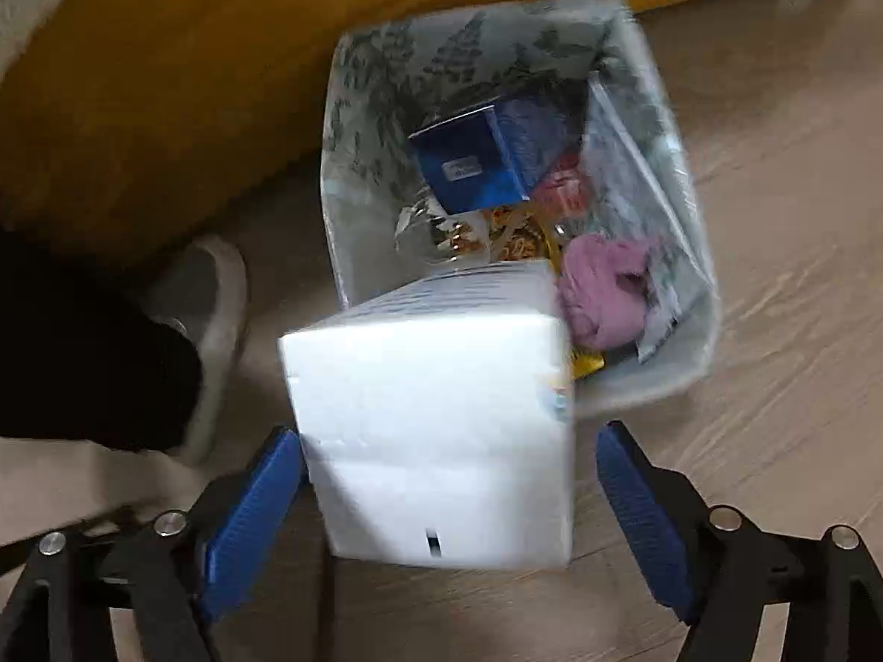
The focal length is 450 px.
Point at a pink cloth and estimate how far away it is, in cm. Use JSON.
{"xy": [603, 276], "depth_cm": 28.5}
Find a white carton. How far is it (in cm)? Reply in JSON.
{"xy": [430, 396], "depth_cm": 10.3}
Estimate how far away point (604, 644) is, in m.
0.339
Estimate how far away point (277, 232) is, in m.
0.458
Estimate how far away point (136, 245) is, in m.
0.406
